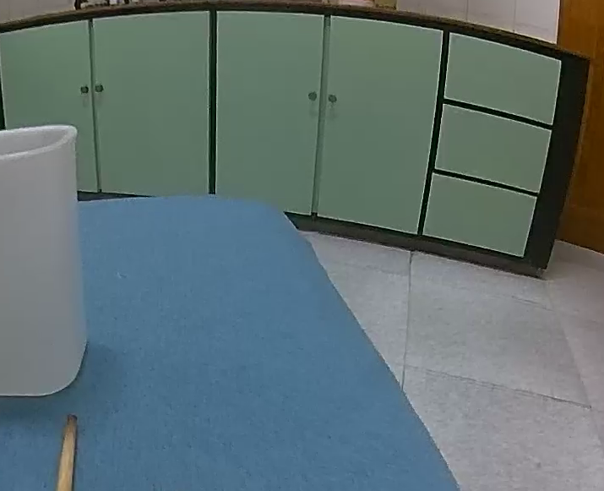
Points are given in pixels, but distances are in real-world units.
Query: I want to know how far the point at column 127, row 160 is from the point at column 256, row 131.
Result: Around 52cm
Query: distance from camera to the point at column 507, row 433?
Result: Around 99cm
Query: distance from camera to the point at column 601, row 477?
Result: Around 89cm
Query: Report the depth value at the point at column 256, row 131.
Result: Around 173cm
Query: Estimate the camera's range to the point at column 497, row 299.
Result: Around 153cm
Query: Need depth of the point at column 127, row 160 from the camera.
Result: Around 186cm
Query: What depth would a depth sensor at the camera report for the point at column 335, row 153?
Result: Around 171cm
